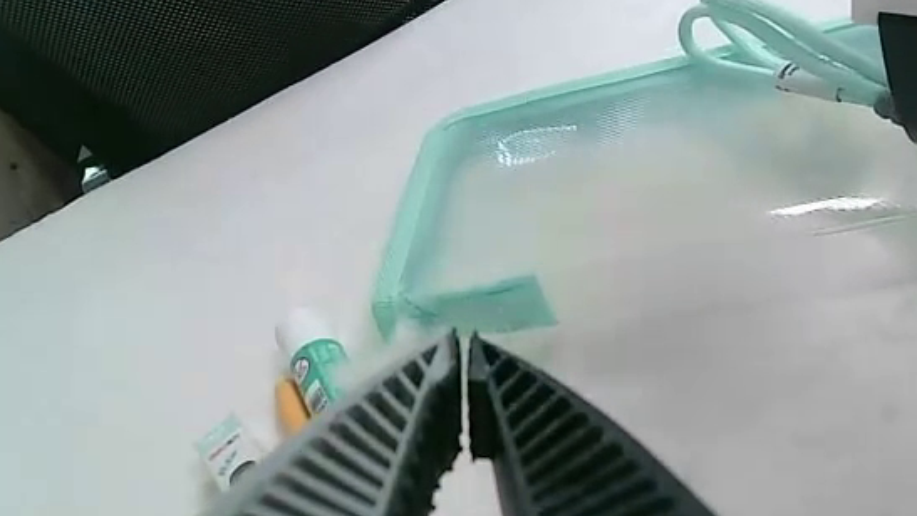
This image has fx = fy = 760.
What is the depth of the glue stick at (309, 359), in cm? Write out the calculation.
True span ≈ 1.7 cm
Opposite edges: (290, 368), (341, 345)
Span in the image = √((341 - 290)² + (368 - 345)²) = 56 px
Distance = focal length × true span / span in the image = 760 × 1.7 / 56 = 23.1 cm
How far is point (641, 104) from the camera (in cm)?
31.3
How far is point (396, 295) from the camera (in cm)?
27.0
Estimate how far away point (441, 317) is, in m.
0.261
